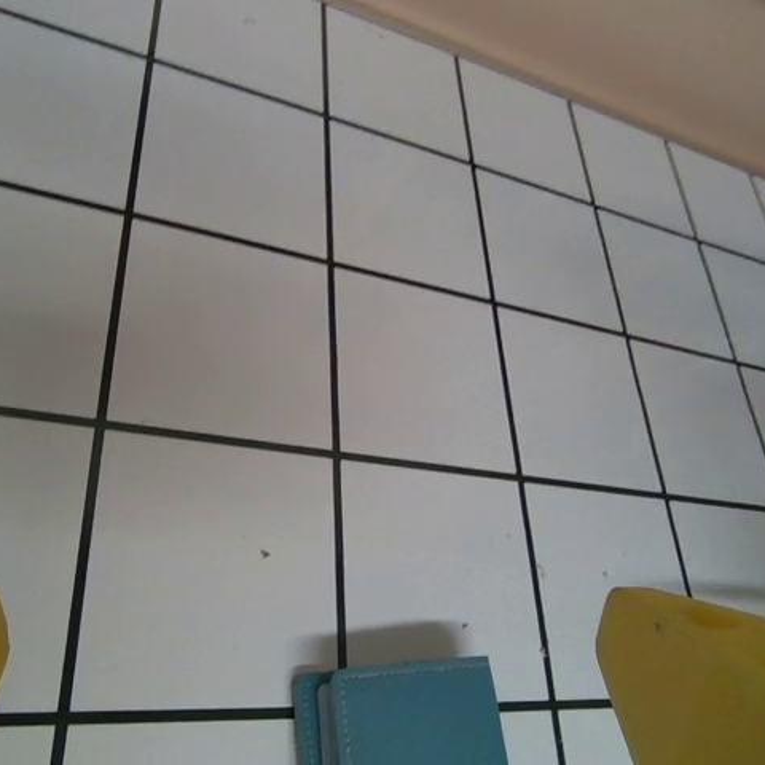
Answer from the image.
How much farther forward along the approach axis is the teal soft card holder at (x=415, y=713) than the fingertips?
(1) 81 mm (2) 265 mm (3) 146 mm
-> 1
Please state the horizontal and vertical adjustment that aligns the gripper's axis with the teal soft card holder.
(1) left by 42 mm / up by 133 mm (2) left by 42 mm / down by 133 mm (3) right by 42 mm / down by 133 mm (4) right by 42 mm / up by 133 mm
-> 3
